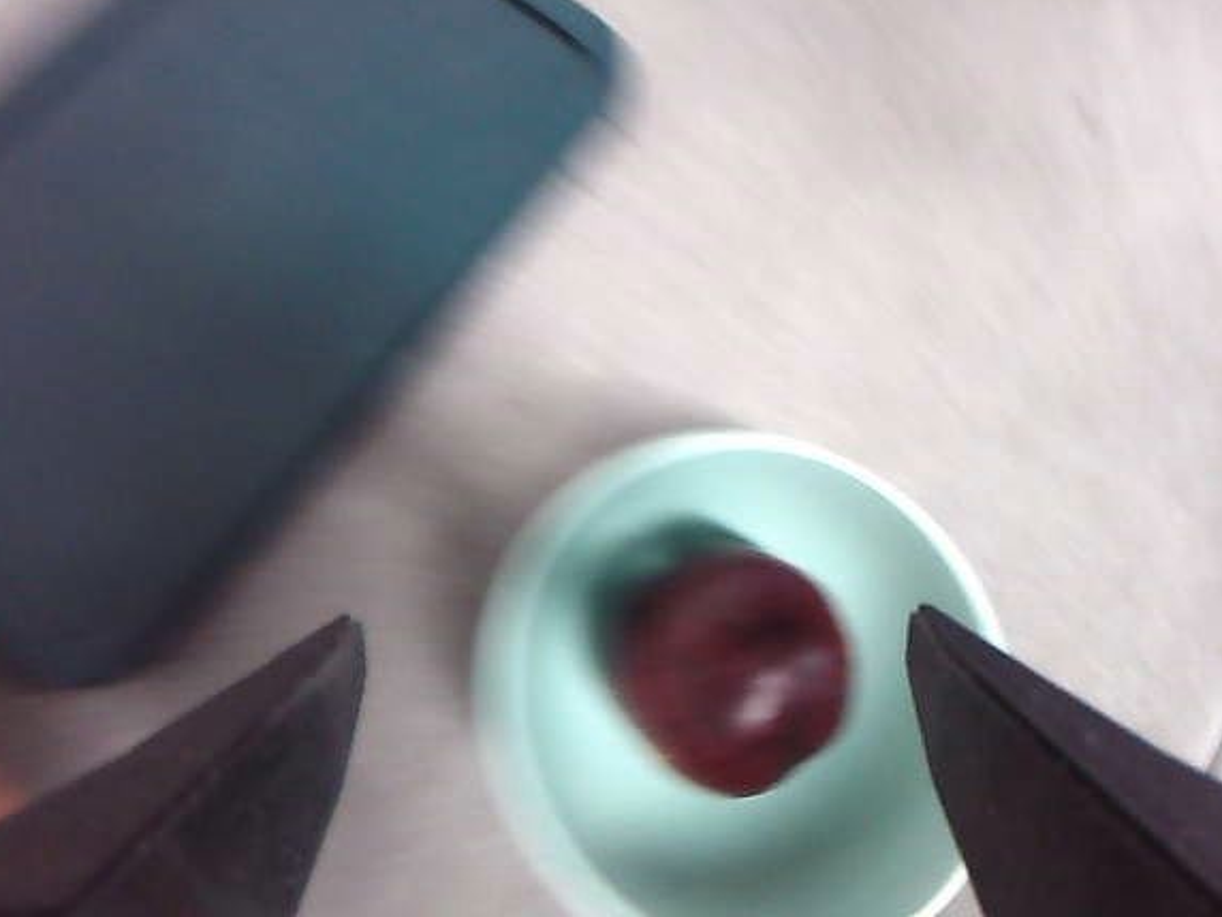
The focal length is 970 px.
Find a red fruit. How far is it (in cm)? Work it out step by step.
Location: (731, 650)
Opposite edges: (667, 576), (804, 759)
Span in the image = √((804 − 667)² + (759 − 576)²) = 229 px
Real span ≈ 5.4 cm
Distance = focal length × real span / span in the image = 970 × 5.4 / 229 = 22.9 cm
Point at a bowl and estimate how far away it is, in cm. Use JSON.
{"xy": [663, 843], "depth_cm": 25.7}
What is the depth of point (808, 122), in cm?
33.5
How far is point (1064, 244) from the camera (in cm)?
32.9
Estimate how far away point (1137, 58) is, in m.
0.355
